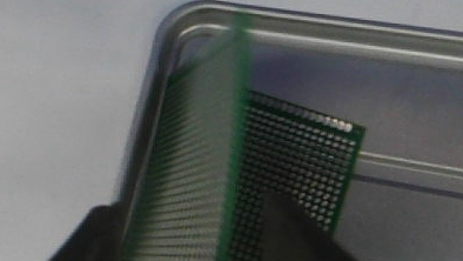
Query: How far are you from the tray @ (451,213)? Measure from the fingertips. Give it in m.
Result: About 0.110 metres from the tray @ (451,213).
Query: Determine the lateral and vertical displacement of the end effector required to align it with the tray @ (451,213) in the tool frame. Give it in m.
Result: You'd move 0.083 metres to the right and 0.033 metres down.
